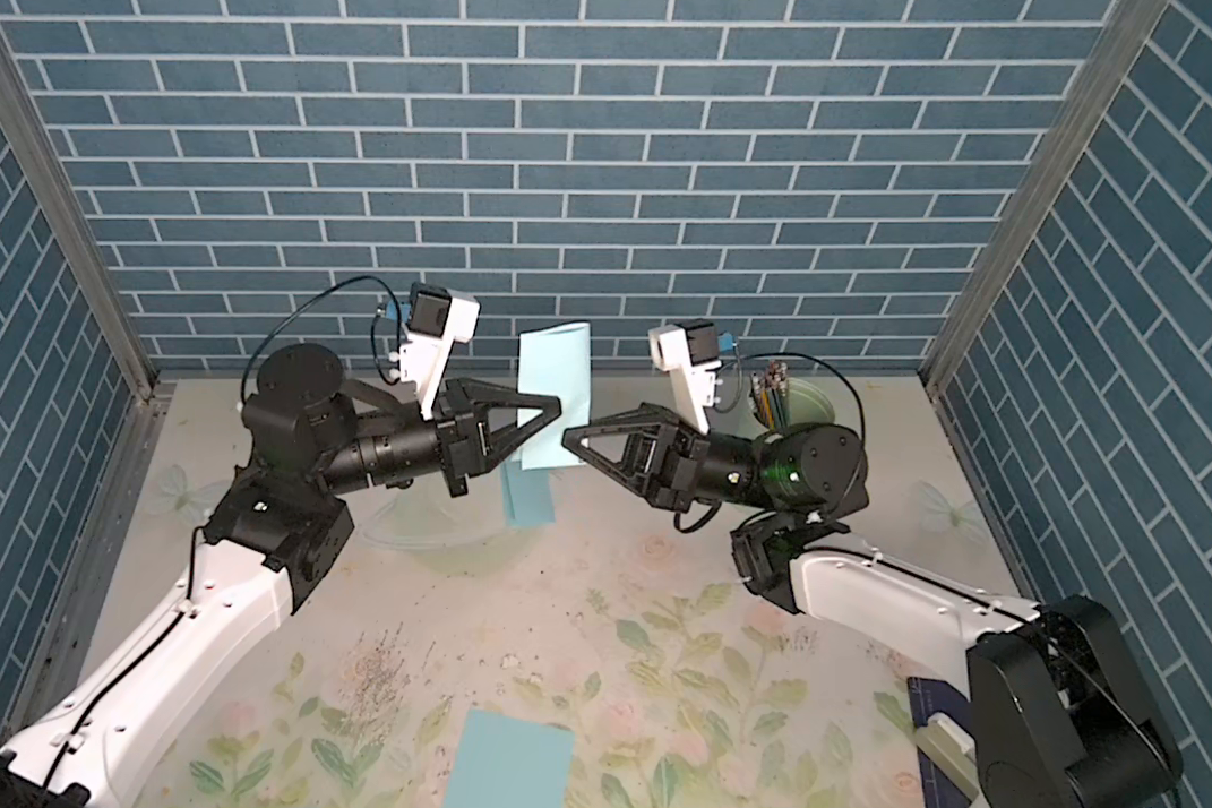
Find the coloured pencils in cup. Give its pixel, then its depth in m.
(767, 389), 0.981 m
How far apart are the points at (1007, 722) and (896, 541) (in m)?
0.629
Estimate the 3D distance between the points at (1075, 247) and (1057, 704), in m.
0.725
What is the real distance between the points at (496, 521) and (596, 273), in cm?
36.1
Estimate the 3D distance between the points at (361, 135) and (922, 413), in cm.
87.4
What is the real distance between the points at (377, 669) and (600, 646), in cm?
25.6
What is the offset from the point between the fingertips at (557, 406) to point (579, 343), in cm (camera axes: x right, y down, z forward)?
1.7, -4.8, -1.1
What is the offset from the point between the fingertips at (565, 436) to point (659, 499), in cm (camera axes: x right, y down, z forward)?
7.2, 5.0, -2.0
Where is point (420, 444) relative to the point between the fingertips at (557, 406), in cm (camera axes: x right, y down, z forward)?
-10.2, 2.9, -4.1
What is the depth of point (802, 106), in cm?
94.9
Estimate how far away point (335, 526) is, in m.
0.578
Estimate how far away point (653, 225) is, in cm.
106.9
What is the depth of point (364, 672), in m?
0.937
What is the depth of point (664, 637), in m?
0.967
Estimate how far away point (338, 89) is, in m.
0.935
